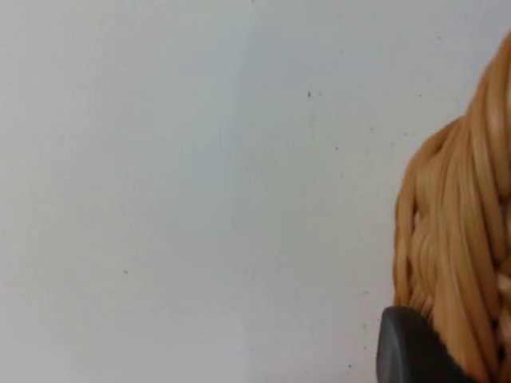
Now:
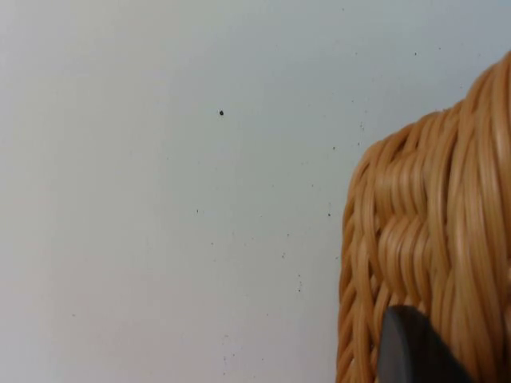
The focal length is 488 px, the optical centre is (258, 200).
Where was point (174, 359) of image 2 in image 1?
[294, 328]
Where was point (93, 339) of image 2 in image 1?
[171, 303]
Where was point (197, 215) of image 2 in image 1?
[316, 104]
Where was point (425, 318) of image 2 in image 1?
on the gripper
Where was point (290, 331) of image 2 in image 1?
hidden
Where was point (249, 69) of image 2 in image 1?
out of view
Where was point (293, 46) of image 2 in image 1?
out of view
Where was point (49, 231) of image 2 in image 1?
[85, 144]
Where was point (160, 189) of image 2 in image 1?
[253, 64]
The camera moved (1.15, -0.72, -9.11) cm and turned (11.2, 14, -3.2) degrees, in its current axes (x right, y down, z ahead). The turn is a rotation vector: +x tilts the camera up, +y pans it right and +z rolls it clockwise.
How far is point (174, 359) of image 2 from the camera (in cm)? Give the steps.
In image 1: (294, 328)
Lens distortion: small
Without the rotation = (294, 328) rotated by (-11.2, -14, 3.2) degrees = (161, 439)
Parallax in y = 439 - 359 = 80 px
Pixels from centre = 439 - 200 = 239 px
Depth = (focal length * move down - pixels from centre * move ahead) / parallax = (488 * (-0.72) - 239 * (-9.11)) / 80 = (-351.36 - (-2177.29)) / 80 = 1825.93 / 80 = 22.8 cm
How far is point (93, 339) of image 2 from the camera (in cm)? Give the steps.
In image 1: (171, 303)
Lens distortion: small
Without the rotation = (171, 303) rotated by (-11.2, -14, 3.2) degrees = (19, 413)
Parallax in x = 19 - 93 = -74 px
Pixels from centre = 19 - 258 = -239 px
Depth = (focal length * move right - pixels from centre * move ahead) / parallax = (488 * 1.15 - (-239) * (-9.11)) / (-74) = (561.2 - 2177.29) / (-74) = -1616.09 / (-74) = 21.8 cm
